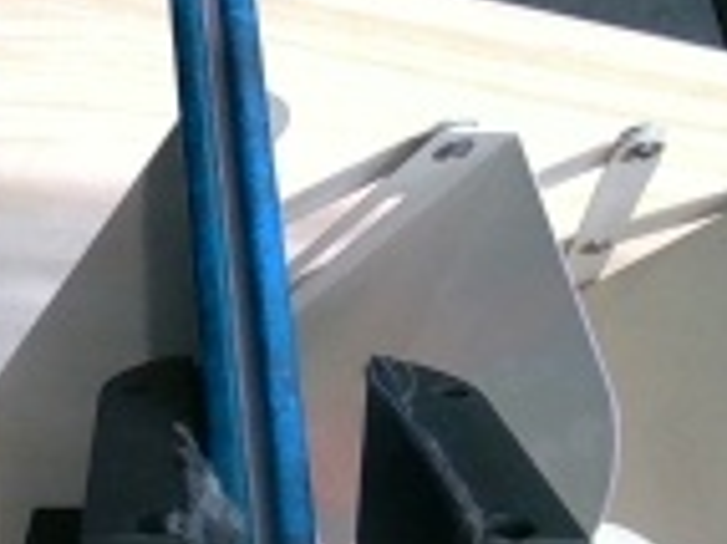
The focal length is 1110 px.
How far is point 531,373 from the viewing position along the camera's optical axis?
267 mm

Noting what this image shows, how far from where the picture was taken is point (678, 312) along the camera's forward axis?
34.9 cm

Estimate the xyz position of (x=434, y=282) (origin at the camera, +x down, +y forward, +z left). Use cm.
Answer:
(0.3, 29.3, -1.7)

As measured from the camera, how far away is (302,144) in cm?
44.4

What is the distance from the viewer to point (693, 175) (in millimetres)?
560

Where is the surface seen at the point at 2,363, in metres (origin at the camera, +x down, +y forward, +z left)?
(0.029, 0.337, 0.115)

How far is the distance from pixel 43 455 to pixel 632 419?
18.4 centimetres

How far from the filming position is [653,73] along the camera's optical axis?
1.884 feet

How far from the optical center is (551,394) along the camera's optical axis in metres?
0.262

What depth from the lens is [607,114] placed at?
0.545 meters

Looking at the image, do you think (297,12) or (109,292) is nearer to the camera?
(109,292)

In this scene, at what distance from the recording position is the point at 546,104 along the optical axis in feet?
1.724

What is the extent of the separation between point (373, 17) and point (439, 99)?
0.045m

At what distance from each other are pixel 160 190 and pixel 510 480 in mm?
157

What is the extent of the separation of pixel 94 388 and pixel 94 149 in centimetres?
14.6

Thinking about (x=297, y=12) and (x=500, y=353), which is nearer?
(x=500, y=353)
